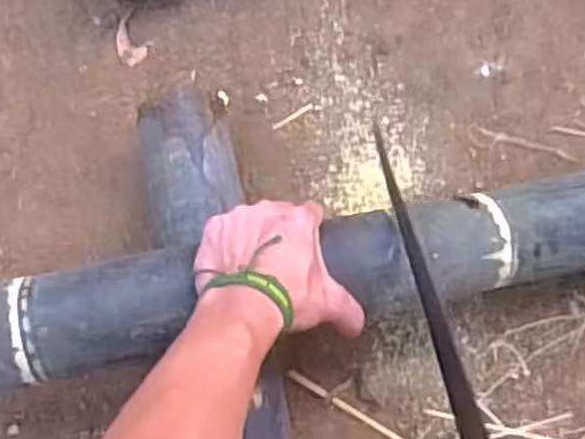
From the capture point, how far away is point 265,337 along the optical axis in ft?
1.56

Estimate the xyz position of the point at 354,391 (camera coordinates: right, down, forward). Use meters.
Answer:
(0.056, 0.156, 0.697)

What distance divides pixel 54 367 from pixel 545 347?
1.405ft

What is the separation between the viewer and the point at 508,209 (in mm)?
619

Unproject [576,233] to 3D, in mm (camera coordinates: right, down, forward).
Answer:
(223, 11, 612)

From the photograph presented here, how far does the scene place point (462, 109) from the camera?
0.76 m

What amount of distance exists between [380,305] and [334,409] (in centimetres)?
14.8

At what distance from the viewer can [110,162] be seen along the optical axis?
74.8 centimetres

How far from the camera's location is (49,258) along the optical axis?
728 mm

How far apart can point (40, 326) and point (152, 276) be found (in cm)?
8.4

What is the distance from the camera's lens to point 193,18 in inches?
30.72

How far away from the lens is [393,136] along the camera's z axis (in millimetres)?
757

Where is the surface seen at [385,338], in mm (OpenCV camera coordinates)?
(85, 110, 711)

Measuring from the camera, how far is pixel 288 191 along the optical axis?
745 millimetres

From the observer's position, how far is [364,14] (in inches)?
30.82

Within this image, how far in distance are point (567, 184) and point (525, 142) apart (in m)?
0.12

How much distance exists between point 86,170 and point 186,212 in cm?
14.7

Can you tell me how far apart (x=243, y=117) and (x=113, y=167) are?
0.432 feet
